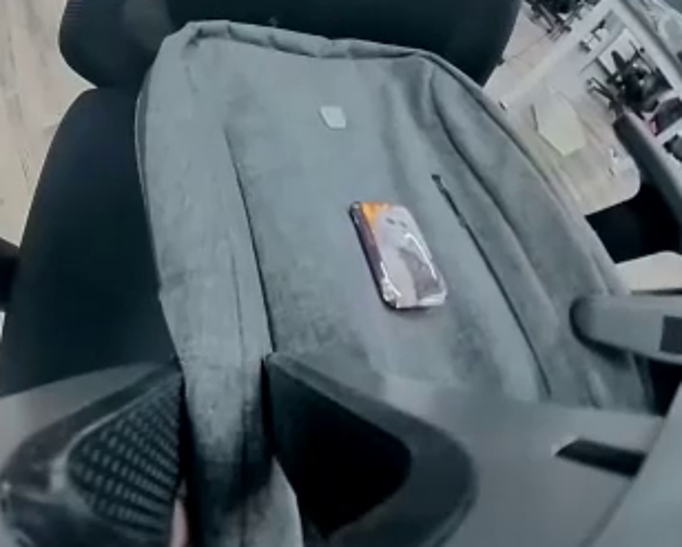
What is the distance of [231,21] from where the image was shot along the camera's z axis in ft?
0.724

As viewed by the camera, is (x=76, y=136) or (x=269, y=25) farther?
(x=269, y=25)

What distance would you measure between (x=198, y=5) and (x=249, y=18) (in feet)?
0.155

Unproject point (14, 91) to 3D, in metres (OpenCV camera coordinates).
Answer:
(-0.774, -0.413, 0.470)

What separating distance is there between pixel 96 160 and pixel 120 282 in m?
0.099

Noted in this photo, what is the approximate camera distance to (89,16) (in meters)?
0.159

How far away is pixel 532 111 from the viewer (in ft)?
5.531

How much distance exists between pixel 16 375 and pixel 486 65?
0.527 metres

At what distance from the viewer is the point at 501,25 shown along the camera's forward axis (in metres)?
0.321

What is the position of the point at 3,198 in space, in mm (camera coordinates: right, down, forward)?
(-671, -118, 442)

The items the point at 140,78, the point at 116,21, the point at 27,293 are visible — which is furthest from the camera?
the point at 140,78

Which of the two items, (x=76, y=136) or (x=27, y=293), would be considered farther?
(x=76, y=136)

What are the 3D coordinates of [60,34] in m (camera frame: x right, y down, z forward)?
(-0.225, -0.195, 0.164)

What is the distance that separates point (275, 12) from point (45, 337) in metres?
0.309

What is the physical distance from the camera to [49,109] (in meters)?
0.518

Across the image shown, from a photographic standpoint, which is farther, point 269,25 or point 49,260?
point 269,25

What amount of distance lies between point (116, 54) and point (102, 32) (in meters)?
0.025

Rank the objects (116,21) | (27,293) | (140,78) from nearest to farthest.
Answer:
(27,293), (116,21), (140,78)

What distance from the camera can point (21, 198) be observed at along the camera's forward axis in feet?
1.520

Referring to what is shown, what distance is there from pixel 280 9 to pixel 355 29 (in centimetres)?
8.3

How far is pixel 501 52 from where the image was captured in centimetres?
35.2

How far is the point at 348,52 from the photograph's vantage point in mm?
267

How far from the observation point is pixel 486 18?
0.312 meters
